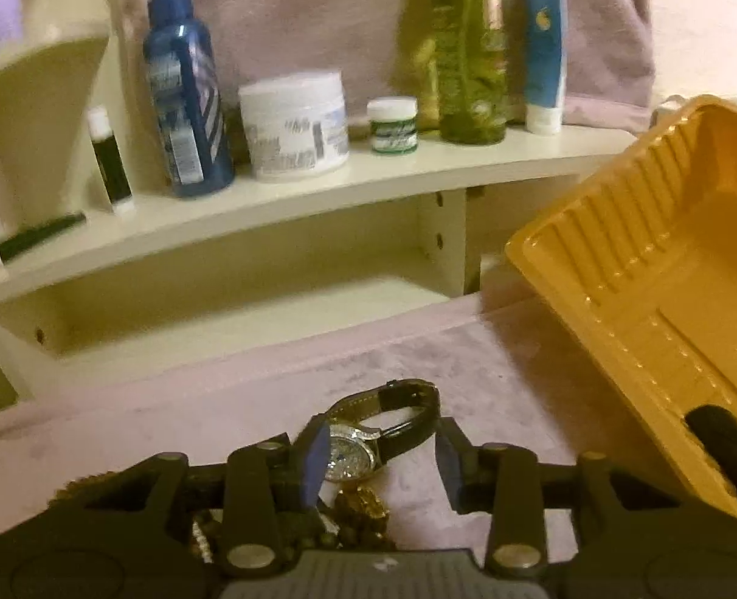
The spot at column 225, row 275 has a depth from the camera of 34.1cm.
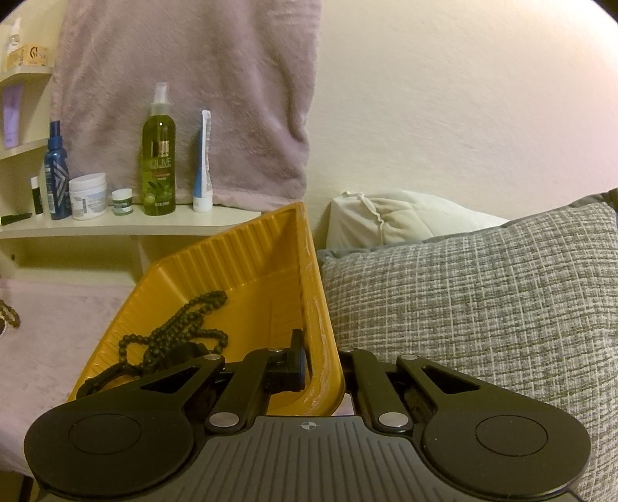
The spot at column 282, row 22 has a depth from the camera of 27.9cm.
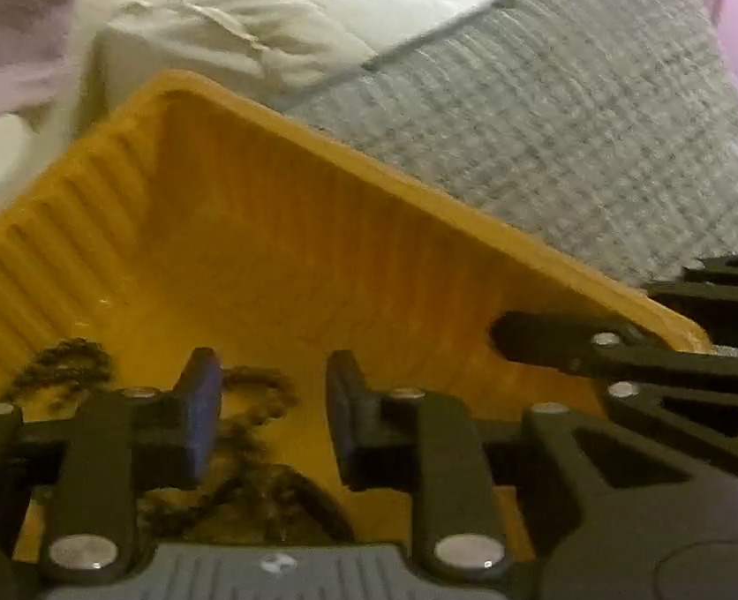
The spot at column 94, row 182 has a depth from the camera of 27.0cm.
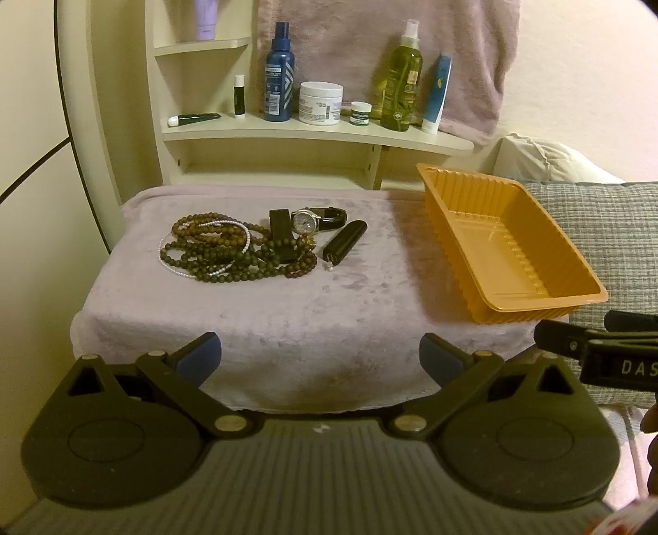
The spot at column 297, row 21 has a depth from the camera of 33.7cm.
